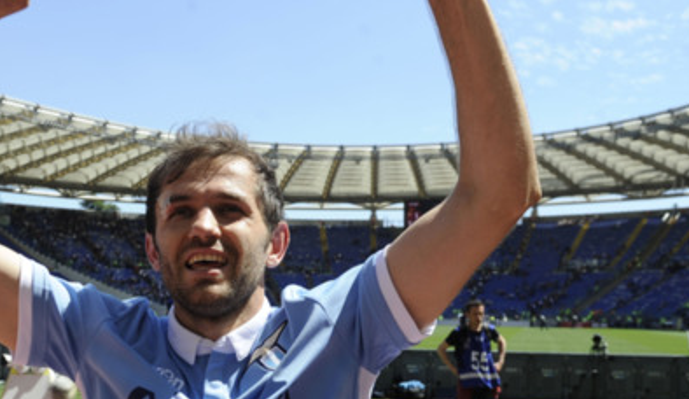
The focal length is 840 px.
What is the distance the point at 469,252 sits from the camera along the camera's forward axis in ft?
5.02

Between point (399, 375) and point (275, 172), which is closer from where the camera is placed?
point (275, 172)

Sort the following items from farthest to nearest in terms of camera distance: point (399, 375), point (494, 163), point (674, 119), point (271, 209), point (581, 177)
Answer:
point (581, 177)
point (674, 119)
point (399, 375)
point (271, 209)
point (494, 163)

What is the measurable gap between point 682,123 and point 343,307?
41.1m

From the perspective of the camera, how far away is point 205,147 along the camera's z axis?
1.74 meters

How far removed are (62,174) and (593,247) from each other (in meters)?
36.0

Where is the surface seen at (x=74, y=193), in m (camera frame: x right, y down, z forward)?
(-18.11, -0.46, 55.52)

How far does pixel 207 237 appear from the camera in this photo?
62.3 inches

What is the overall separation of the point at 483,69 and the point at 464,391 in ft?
29.3

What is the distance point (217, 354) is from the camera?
1645 millimetres

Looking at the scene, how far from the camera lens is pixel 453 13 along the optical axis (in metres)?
1.55

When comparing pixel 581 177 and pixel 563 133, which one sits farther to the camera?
pixel 581 177

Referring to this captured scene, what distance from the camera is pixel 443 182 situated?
5258 cm

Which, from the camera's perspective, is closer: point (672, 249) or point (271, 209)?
point (271, 209)

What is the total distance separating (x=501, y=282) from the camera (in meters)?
59.5

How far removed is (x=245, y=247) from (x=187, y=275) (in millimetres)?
126

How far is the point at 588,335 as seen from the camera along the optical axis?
41761mm

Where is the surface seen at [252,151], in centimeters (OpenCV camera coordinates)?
(-20, -10, 181)

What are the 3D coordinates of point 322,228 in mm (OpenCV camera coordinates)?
(-1716, 2223, 64104)

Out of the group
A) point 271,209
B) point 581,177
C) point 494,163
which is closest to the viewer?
point 494,163

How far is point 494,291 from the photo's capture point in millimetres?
58687

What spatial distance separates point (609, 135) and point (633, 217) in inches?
841

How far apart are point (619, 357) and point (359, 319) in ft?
55.2
